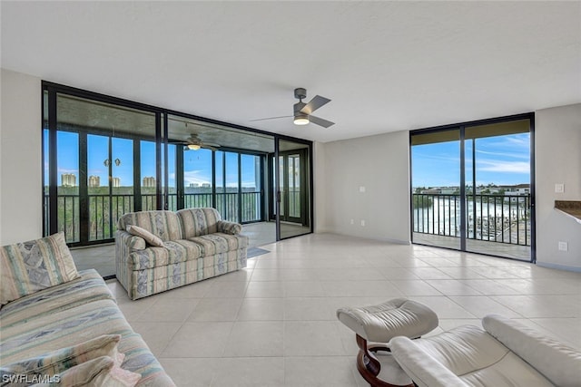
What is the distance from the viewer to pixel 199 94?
320 cm

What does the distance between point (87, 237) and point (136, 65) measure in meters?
2.67

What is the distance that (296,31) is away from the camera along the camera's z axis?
193cm

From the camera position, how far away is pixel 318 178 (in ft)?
21.2

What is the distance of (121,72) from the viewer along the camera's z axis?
2602mm

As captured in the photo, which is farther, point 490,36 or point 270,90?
point 270,90

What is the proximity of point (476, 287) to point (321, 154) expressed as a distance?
174 inches

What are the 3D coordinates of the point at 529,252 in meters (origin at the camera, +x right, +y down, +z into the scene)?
(4.40, 1.09, 4.57)

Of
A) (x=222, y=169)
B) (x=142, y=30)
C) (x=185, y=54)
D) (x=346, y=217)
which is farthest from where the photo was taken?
(x=222, y=169)

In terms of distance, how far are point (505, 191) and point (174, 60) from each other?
19.9ft

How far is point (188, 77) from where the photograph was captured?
272cm

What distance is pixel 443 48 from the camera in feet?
7.07

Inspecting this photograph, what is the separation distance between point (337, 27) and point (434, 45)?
90 centimetres

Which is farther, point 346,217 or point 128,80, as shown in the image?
point 346,217

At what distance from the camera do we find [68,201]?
10.5 feet

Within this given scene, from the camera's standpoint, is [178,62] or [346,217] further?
[346,217]

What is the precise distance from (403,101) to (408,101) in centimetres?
8

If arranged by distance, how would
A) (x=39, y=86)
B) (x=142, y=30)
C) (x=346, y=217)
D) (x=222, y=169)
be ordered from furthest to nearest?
(x=222, y=169)
(x=346, y=217)
(x=39, y=86)
(x=142, y=30)

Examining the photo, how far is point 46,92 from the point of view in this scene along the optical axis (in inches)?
112

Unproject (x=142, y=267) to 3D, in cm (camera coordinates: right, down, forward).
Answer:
(-161, 81, 271)

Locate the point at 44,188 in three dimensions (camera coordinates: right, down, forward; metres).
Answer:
(-2.81, -0.06, 2.84)

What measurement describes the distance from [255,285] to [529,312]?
281cm

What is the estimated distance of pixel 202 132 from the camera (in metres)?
5.84
